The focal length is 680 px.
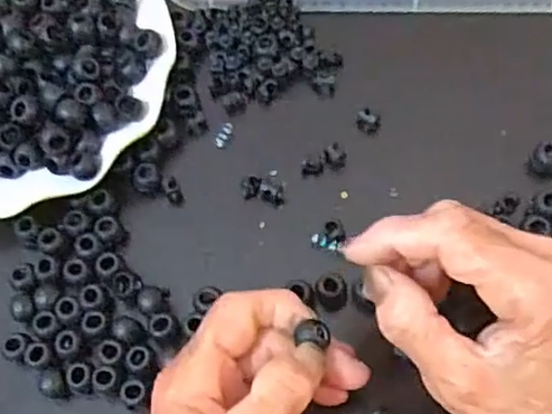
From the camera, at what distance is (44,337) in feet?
1.05

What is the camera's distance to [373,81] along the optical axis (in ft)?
1.29

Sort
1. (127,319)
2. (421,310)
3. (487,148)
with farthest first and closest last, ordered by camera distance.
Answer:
(487,148) → (127,319) → (421,310)

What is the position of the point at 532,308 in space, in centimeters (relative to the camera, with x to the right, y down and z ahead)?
(8.8, 3.6, 23.6)

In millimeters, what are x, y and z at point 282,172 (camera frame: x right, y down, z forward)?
(3, -17, 367)

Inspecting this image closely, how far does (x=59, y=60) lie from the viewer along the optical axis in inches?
14.65

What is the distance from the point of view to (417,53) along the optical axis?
15.65 inches

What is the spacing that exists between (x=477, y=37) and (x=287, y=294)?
0.20 meters

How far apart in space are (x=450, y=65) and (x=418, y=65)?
0.71 inches

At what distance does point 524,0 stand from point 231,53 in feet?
0.55

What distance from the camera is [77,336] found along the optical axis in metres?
0.32

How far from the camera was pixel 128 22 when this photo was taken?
390 millimetres

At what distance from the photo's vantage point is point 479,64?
39.3 cm

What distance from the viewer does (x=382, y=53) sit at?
1.305ft

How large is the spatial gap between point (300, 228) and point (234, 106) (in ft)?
0.27

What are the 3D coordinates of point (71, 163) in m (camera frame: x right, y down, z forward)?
(-0.104, -0.021, 0.344)

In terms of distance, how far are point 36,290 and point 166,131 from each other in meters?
0.11

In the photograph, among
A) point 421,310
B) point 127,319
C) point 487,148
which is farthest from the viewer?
point 487,148

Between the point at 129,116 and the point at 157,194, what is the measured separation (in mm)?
43

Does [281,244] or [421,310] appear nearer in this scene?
[421,310]

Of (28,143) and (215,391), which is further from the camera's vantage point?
(28,143)

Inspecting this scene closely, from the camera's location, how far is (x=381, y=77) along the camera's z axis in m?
0.39

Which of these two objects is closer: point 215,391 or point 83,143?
point 215,391
